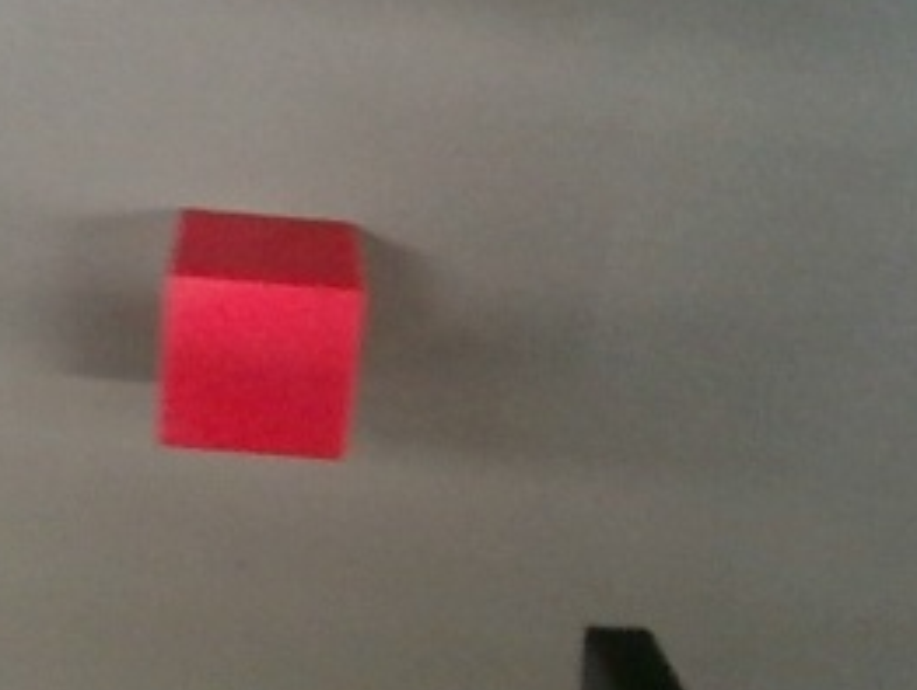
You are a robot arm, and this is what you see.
How wide must the gripper open to fit around the red cube? -> ~3.2 centimeters
